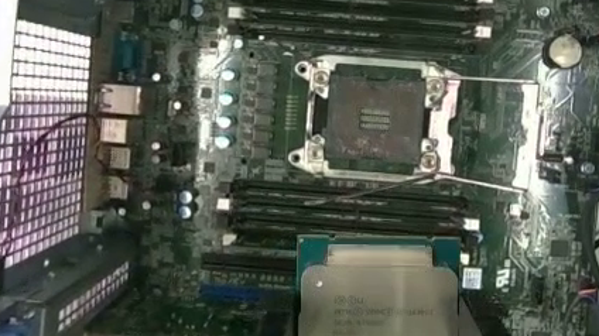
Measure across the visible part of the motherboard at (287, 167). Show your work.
Actual span: about 30.9 cm
Opposite edges: (100, 162), (597, 177)
Span in the image = sqrt((597 - 100)^2 + (177 - 162)^2) = 497 px
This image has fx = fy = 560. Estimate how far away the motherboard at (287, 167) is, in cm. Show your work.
Depth = focal length * actual span / span in the image = 560 * 30.9 / 497 = 34.8 cm
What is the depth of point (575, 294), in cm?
35.3
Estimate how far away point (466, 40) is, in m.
0.351
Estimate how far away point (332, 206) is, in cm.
35.2
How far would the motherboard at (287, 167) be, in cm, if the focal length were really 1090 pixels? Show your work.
Depth = focal length * actual span / span in the image = 1090 * 30.9 / 497 = 67.8 cm
